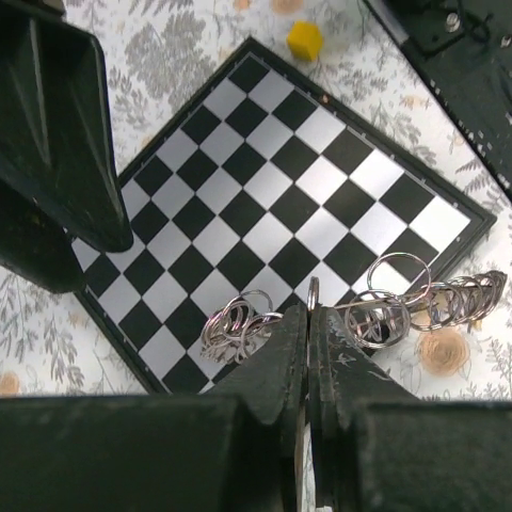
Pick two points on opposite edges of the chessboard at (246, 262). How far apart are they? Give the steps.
Real size ≈ 31.1 cm
Endpoints: (139, 378), (372, 129)
Apparent size = √((372 - 139)² + (378 - 129)²) = 341 px
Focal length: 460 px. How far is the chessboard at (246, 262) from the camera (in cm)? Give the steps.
Depth = focal length · real size / apparent size = 460 · 31.1 / 341 = 42.0 cm
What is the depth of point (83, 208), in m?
0.15
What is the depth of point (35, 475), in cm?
3.0
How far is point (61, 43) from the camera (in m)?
0.16
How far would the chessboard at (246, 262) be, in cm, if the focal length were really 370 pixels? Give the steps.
Depth = focal length · real size / apparent size = 370 · 31.1 / 341 = 33.7 cm
